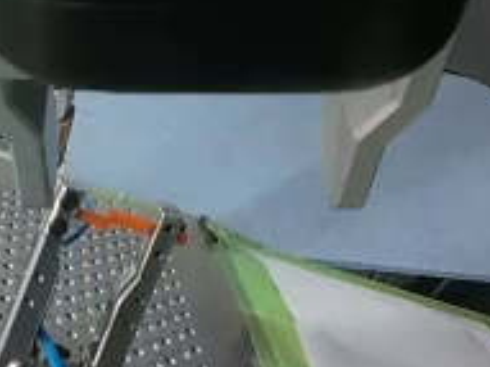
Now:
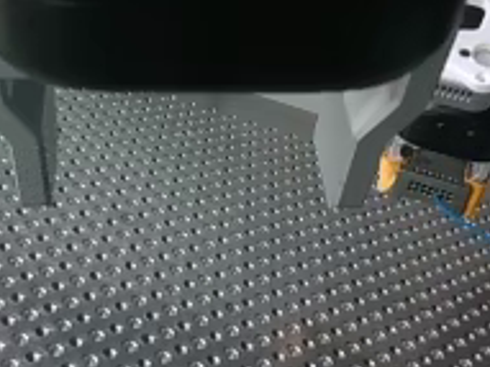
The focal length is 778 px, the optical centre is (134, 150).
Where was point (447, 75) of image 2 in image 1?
out of view
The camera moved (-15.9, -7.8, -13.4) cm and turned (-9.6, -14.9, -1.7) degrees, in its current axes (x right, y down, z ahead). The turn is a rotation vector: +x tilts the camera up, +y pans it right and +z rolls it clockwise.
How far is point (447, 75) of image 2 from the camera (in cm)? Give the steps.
Match in image 1: out of view, so can't triangulate
Depth ≈ 37.2 cm
